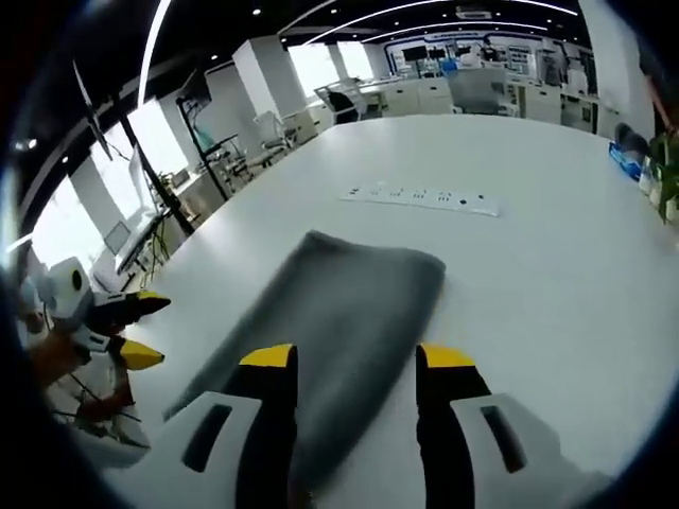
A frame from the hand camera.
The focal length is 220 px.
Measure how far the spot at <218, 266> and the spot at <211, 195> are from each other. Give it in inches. Roughly 75.8 inches in a straight line.
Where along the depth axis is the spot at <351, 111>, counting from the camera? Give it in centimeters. I'd say 206.1 centimeters.
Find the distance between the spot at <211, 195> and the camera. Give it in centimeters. I'd say 185.5 centimeters.
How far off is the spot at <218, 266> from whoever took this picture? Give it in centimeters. The camera is 37.7 centimeters from the spot at <218, 266>.
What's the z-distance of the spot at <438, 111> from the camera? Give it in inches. Somewhere near 73.8 inches.
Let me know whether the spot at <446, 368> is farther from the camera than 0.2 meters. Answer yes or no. No
